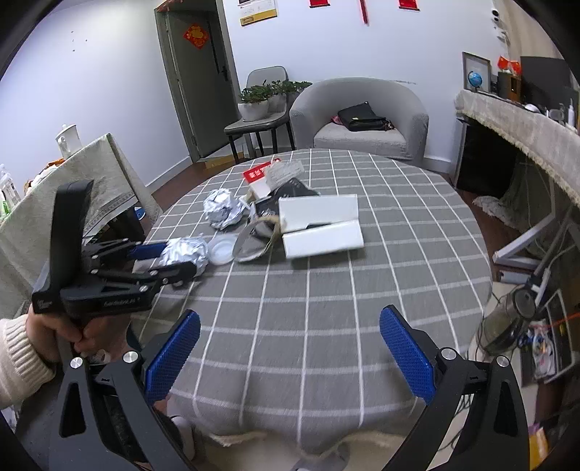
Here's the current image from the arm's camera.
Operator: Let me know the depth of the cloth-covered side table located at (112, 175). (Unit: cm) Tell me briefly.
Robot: The depth is 55.8 centimeters.
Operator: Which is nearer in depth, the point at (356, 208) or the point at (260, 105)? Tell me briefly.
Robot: The point at (356, 208) is closer.
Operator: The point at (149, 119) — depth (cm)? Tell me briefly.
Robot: Roughly 164.1 centimeters.
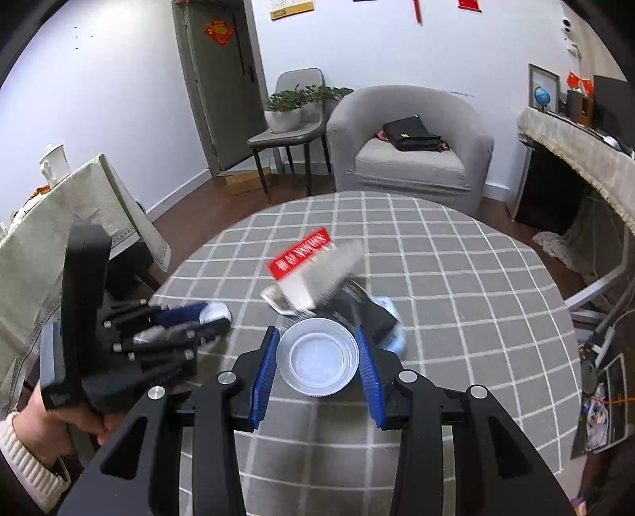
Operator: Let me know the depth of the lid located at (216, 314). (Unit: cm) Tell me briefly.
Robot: The depth is 22.3 centimeters.
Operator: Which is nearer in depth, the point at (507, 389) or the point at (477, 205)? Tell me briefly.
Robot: The point at (507, 389) is closer.
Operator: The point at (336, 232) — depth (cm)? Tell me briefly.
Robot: Roughly 31.0 centimeters.
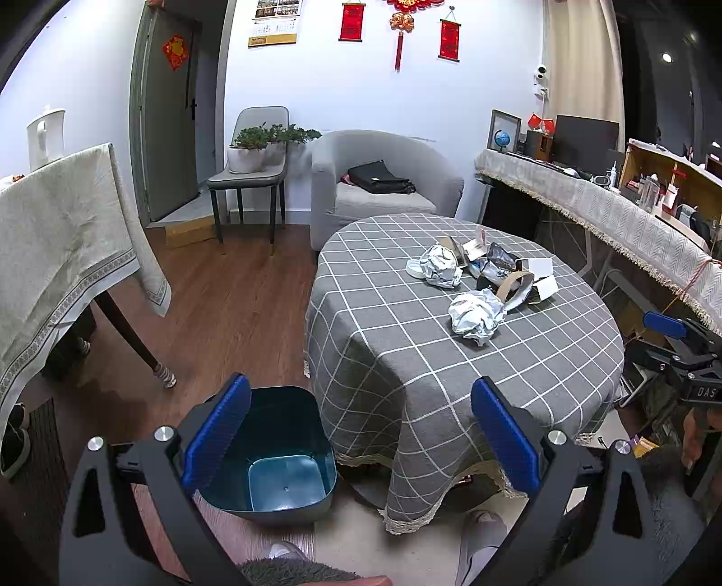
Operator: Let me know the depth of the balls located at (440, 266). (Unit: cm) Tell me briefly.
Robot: The depth is 31.8 centimeters.
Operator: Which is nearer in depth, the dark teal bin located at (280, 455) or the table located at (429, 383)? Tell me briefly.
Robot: The table is closer.
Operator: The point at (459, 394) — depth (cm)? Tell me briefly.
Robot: Roughly 20.3 centimeters.
